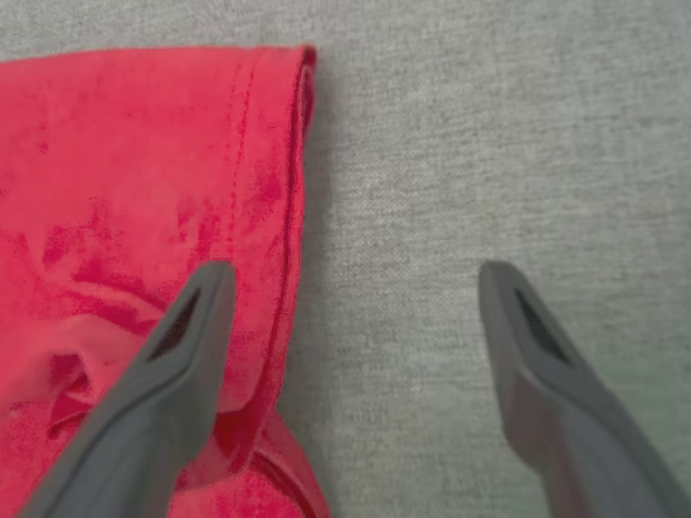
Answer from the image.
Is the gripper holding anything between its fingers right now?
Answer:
No, nothing is held
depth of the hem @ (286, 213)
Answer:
around 14.2cm
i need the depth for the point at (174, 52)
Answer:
around 15.9cm
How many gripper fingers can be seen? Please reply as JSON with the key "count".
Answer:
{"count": 2}
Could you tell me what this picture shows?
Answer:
A piece of red fabric with a stitched edge lies partly folded on a grey woven surface, with two grey gripper fingers reaching in from the bottom.
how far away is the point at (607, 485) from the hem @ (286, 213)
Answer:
around 9.3cm
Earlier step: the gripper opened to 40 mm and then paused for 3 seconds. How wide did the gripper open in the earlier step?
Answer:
40 mm
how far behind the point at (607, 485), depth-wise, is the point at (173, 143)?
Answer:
around 8.4cm
